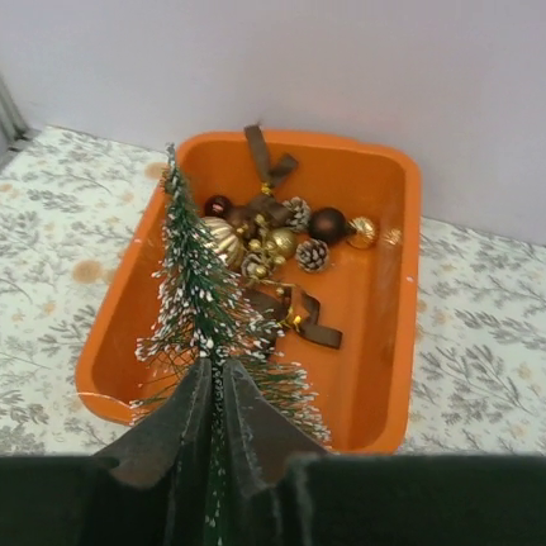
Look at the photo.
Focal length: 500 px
Q1. Is a small rightward camera yaw a good way to centre the orange tray located at (365, 290)?
A1. yes

Q2. For a narrow frame that holds only half the photo, right or left, which half should go in so the part of the orange tray located at (365, 290) is excluded?
A2. left

Q3. Of the two ends of the x-interval covering the pine cone located at (312, 252) and the gold shell ornament located at (228, 246), which, left or right, is set by the gold shell ornament located at (228, 246)?
A3. left

Q4. If a finger tracing straight across the picture must touch the gold shell ornament located at (228, 246) before the pine cone located at (312, 252), does it start from the left or right?
A4. left

